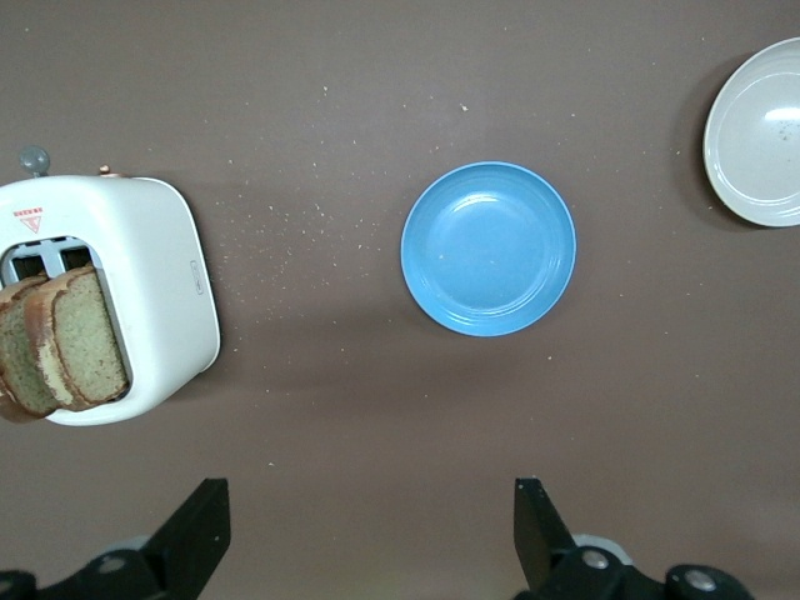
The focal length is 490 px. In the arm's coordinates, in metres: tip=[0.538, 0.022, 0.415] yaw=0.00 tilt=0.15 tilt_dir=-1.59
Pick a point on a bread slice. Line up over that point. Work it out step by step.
Bread slice: pixel (68, 324)
Where the gripper would land: (395, 275)
Error right in the image ≈ -0.246 m
Error up in the image ≈ 0.005 m, after correcting for the viewing angle (in raw pixels, the point is below the landing spot)
Image right, in the arm's axes = (cos(yaw), sin(yaw)) = (cos(0.00), sin(0.00)) = (1.000, 0.000)
Image up, in the arm's axes = (-sin(yaw), cos(yaw)) = (0.000, 1.000)
Move = error right × image right + error up × image up = -0.246 × (1.000, 0.000) + 0.005 × (0.000, 1.000) = (-0.246, 0.005) m
New position = tip + move = (0.538, 0.022) + (-0.246, 0.005) = (0.292, 0.027) m
Distance to move = √((-0.246)² + 0.005²) = 0.246 m
Lined up before the move (within 0.02 m)? 0.246 ≥ 0.02, so no
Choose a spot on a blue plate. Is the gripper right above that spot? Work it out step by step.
Blue plate: pixel (488, 249)
Where the gripper would land: (395, 275)
Error right in the image ≈ 0.108 m
Error up in the image ≈ 0.028 m
Image right, in the arm's axes = (cos(yaw), sin(yaw)) = (cos(0.00), sin(0.00)) = (1.000, 0.000)
Image up, in the arm's axes = (-sin(yaw), cos(yaw)) = (0.000, 1.000)
Move = error right × image right + error up × image up = 0.108 × (1.000, 0.000) + 0.028 × (0.000, 1.000) = (0.108, 0.028) m
New position = tip + move = (0.538, 0.022) + (0.108, 0.028) = (0.646, 0.050) m
Distance to move = √(0.108² + 0.028²) = 0.112 m
Lined up (within 0.02 m)? 0.112 ≥ 0.02, so no
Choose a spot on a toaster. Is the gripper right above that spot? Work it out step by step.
Toaster: pixel (129, 225)
Where the gripper would land: (395, 275)
Error right in the image ≈ -0.229 m
Error up in the image ≈ 0.074 m
Image right, in the arm's axes = (cos(yaw), sin(yaw)) = (cos(0.00), sin(0.00)) = (1.000, 0.000)
Image up, in the arm's axes = (-sin(yaw), cos(yaw)) = (0.000, 1.000)
Move = error right × image right + error up × image up = -0.229 × (1.000, 0.000) + 0.074 × (0.000, 1.000) = (-0.229, 0.074) m
New position = tip + move = (0.538, 0.022) + (-0.229, 0.074) = (0.309, 0.096) m
Distance to move = √((-0.229)² + 0.074²) = 0.241 m
Lined up (within 0.02 m)? 0.241 ≥ 0.02, so no
